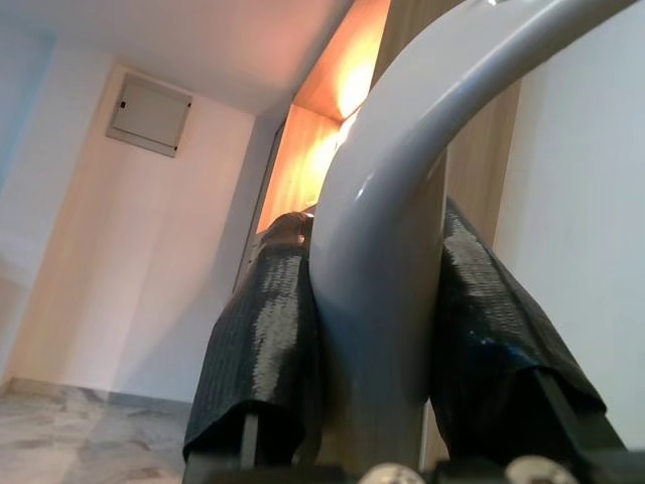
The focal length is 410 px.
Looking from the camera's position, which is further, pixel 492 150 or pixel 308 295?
pixel 492 150

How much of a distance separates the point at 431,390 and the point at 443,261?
0.023m

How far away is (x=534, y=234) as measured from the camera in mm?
862

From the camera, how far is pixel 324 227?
0.210 ft

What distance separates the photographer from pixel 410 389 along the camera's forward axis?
0.069m

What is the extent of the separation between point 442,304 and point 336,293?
17 millimetres

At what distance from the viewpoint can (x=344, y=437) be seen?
0.231 ft

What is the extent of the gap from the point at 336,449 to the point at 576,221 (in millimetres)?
890

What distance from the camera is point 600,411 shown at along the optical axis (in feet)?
0.255

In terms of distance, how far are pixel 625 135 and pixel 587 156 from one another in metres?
0.069

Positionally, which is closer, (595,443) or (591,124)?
(595,443)

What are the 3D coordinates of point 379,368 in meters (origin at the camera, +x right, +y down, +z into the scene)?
(0.009, 0.022, 0.066)

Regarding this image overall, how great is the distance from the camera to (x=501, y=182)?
37.48 inches

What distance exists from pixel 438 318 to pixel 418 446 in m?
0.028

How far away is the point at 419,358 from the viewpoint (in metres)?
0.067

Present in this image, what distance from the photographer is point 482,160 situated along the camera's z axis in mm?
937

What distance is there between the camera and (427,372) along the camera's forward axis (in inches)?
2.71

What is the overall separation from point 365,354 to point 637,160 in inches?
35.69

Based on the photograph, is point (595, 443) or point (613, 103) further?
point (613, 103)

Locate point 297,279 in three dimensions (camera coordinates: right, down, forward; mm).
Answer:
(-4, 7, 65)

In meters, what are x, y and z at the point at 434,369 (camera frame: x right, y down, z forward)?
(0.018, 0.022, 0.067)
